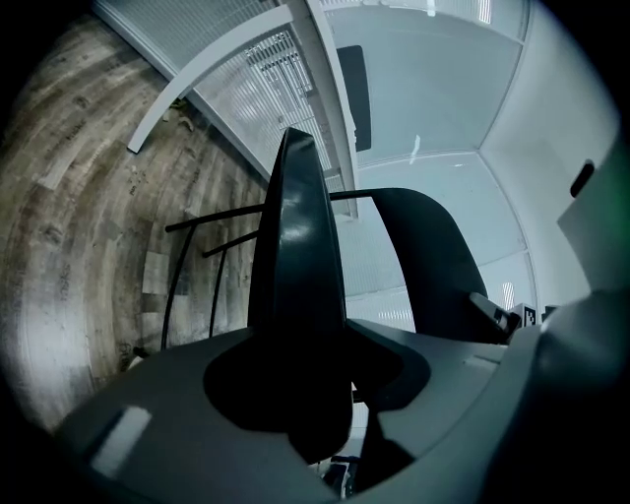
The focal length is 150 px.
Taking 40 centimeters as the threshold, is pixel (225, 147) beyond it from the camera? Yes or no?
Yes.
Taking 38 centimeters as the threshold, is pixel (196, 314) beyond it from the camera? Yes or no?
Yes.
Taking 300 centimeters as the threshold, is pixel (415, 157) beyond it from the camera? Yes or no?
No.
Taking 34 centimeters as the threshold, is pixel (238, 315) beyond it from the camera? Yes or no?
Yes.
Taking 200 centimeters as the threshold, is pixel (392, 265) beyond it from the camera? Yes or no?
No.
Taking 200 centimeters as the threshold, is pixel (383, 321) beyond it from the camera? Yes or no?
No.
